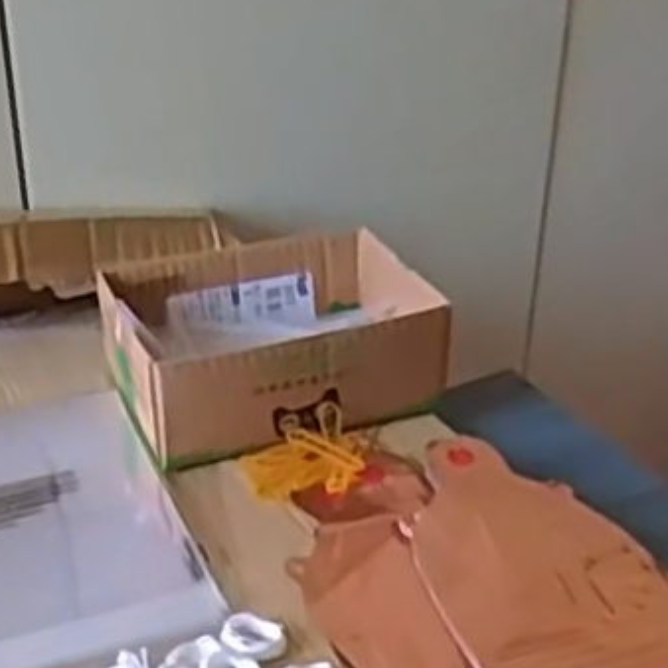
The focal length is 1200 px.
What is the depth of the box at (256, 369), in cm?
72.4
